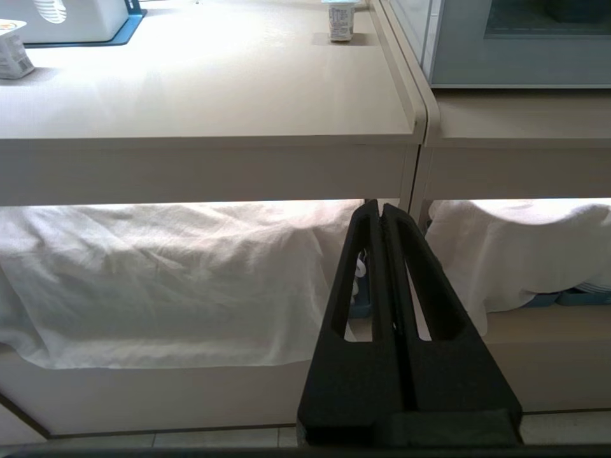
Is pixel column 400, row 140 more in the foreground than pixel column 98, row 331? Yep.
the camera and pixel column 386, row 196 less than 100 cm apart? Yep.
I'd like to know which is nearer the camera: pixel column 268, row 205 or pixel column 592, row 139. pixel column 592, row 139
Say how far pixel column 472, row 21 is from pixel column 98, row 331. (Unit: cm) Roughly is fine. Leave out the unit. 86
Please report the distance between the lens and pixel column 191, row 64. (Unit: cm) Roughly is fine. Leave out the unit. 65
